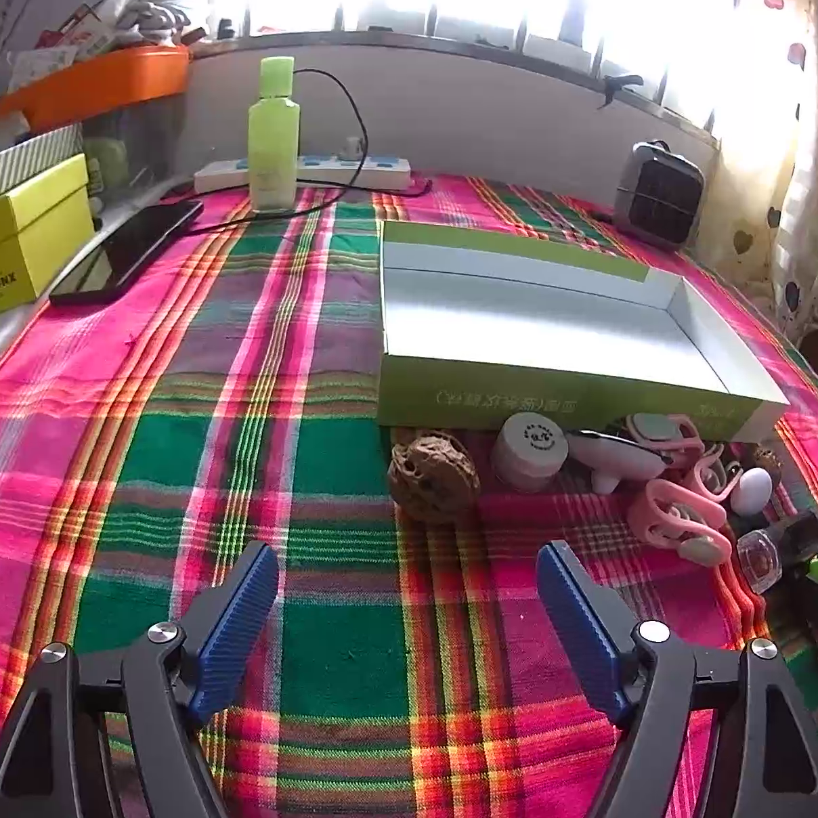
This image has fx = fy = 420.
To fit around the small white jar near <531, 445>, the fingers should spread 26 mm.
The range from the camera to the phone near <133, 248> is 250 mm.
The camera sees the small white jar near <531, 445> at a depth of 148 mm.
